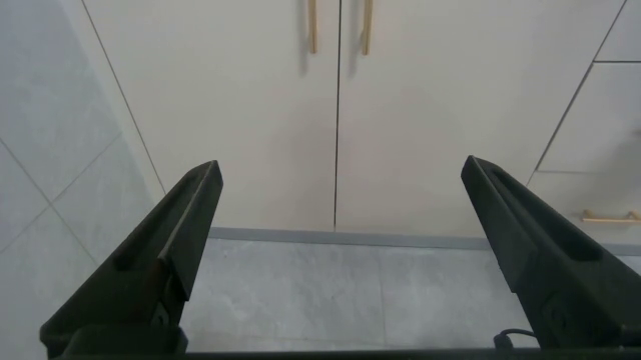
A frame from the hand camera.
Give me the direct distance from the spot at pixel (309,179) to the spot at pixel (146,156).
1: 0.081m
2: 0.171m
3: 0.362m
3: 0.362m
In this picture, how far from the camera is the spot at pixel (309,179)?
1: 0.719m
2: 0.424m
1: 0.719m
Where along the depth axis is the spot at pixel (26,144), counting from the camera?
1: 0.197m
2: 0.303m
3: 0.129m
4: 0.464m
4: 0.464m
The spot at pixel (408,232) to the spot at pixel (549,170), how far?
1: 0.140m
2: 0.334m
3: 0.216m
2: 0.334m
